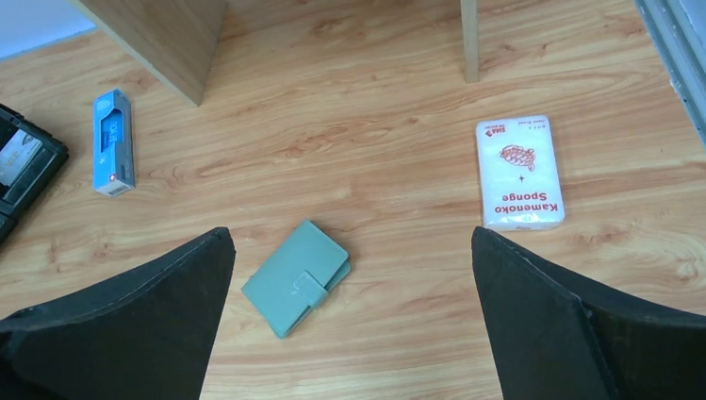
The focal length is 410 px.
In three-dimensional space, how far apart are the white sponge pack at 519,173 and the surface at 106,293?
They're about 14.5 inches apart.

Find the depth of the card holder at 296,277.
I'd say 16.5 inches.

distance camera the white sponge pack at 519,173
Close to 15.1 inches.

What's the spatial distance between the surface at 474,98 and the card holder at 296,277?
approx 11.0 inches

How far is the surface at 24,202 from where the picture was taken?
I'd say 22.8 inches.

For my depth test, please say which of the surface at 205,145 and the surface at 474,98 is the farther object.
The surface at 205,145 is farther.

